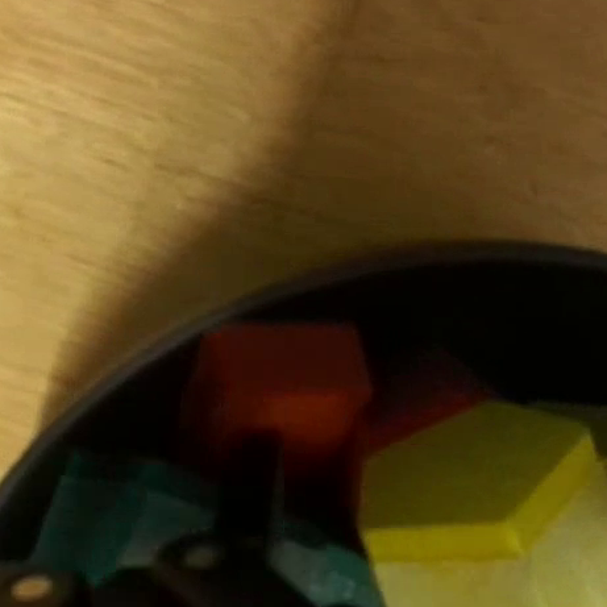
Query: What horizontal direction, left or right, takes the yellow block at pixel [468, 487] to the red block at pixel [279, 382] in this picture?
Result: left
Query: The red block at pixel [279, 382] doesn't move. Which direction in the frame, up or down, does the yellow block at pixel [468, 487] have to travel to reach it?
Result: up
Query: Is the gripper opening of 70 millimeters too narrow to fit around the yellow block at pixel [468, 487]?
Result: no
